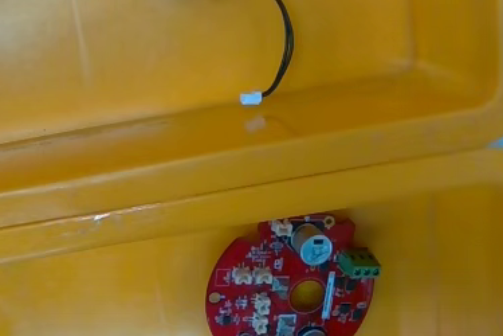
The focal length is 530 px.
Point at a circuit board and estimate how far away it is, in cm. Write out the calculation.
Position in the image: (252, 296)
Endpoints: (205, 308), (373, 281)
Size in pixels = √((373 − 205)² + (308 − 281)²) = 170 px
True size ≈ 9.1 cm
Distance from the camera = focal length × true size ÷ size in pixels = 530 × 9.1 ÷ 170 = 28.4 cm
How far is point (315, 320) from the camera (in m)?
0.283
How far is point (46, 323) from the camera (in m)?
0.292
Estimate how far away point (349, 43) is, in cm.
24.8
